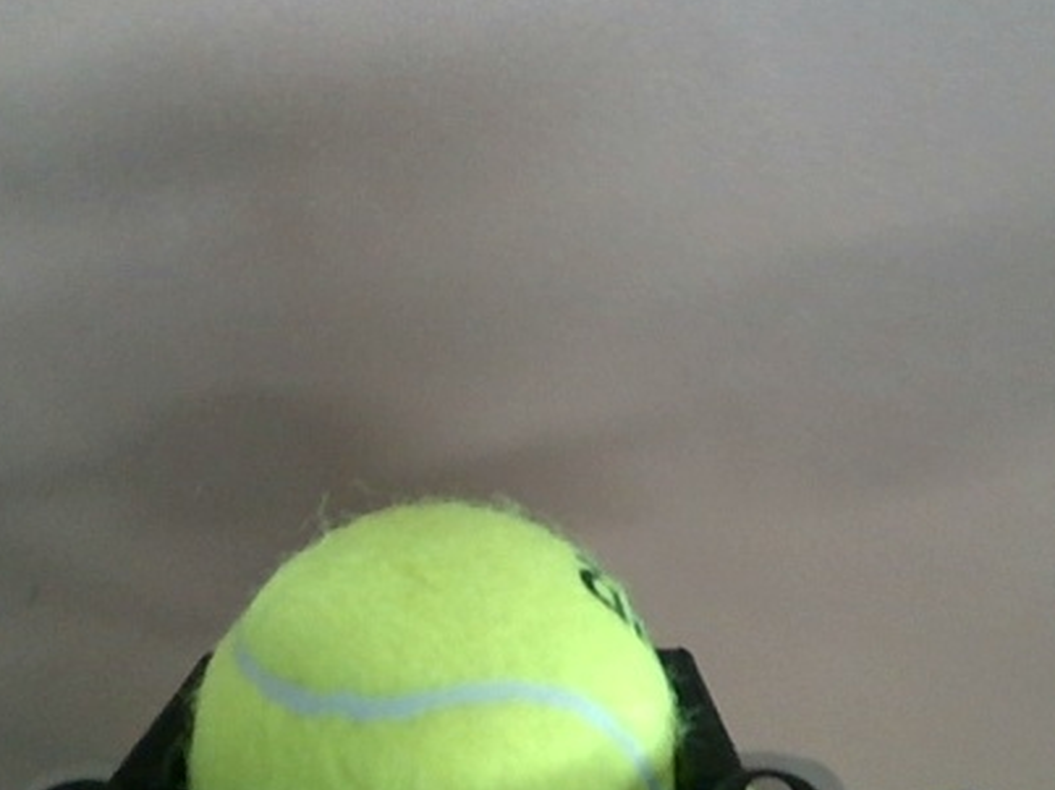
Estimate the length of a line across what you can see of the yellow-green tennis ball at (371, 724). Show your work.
Physical size ≈ 5.7 cm
Edges: (195, 724), (676, 724)
Size in pixels = 676 − 195 = 481 px
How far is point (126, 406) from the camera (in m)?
0.252
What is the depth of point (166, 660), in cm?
27.9
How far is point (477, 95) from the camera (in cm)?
22.7
